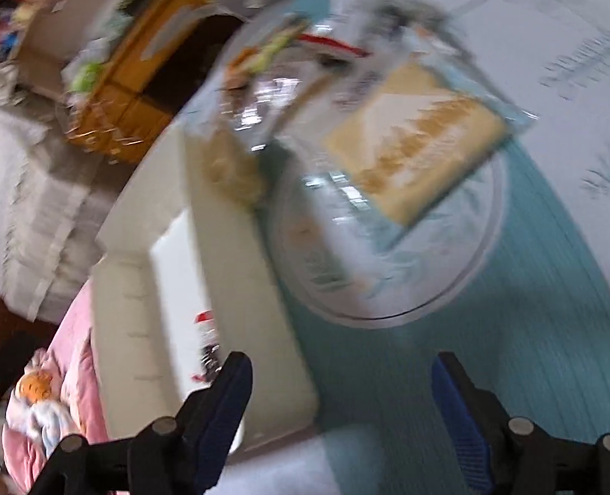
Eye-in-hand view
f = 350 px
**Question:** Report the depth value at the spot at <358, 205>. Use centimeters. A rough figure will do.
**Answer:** It's roughly 27 cm from the lens.

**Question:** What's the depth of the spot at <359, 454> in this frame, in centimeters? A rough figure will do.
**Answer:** About 22 cm.

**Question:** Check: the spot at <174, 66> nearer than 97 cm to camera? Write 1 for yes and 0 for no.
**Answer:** 0

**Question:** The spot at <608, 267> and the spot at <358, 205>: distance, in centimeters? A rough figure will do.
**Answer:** Looks like 19 cm.

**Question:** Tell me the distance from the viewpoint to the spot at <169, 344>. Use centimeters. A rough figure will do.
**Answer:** Estimated at 40 cm.

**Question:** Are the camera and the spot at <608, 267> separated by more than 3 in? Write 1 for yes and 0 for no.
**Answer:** 1

